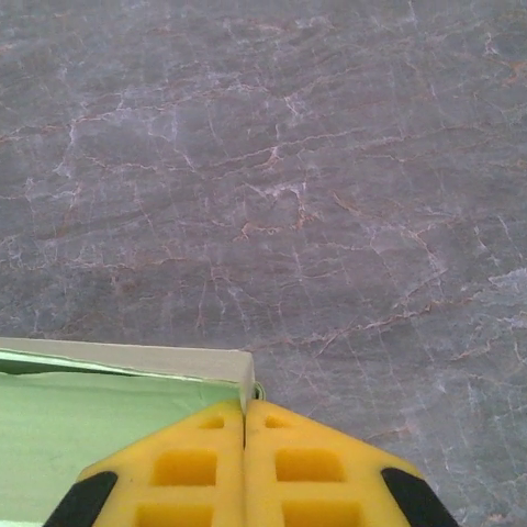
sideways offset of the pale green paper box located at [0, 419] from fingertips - Left by 6.9 centimetres.
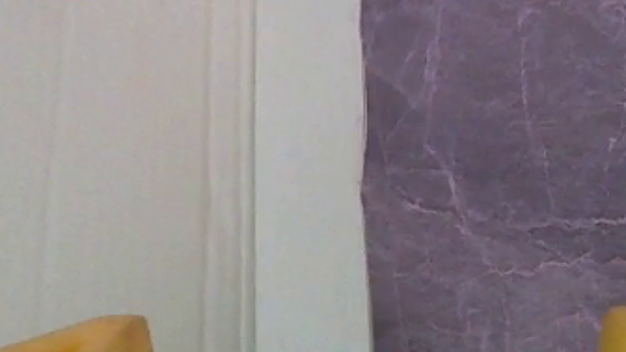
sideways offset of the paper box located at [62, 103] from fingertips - Left by 6.9 centimetres.
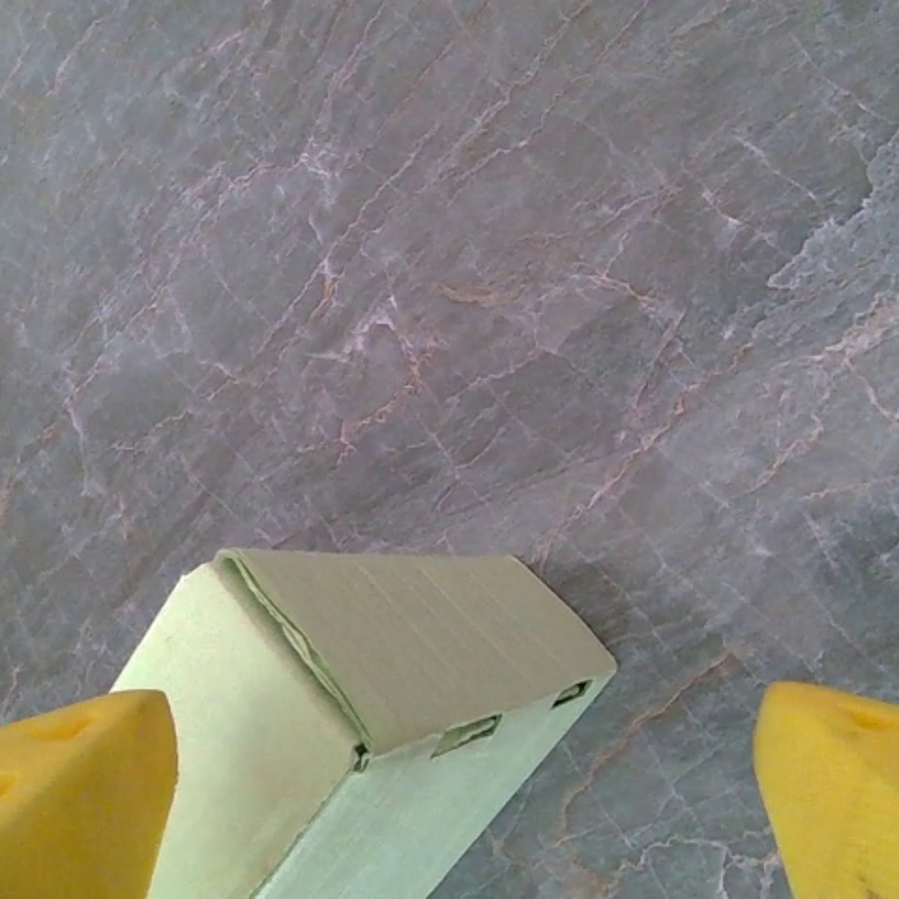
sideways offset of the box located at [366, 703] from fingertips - Left by 1.4 centimetres.
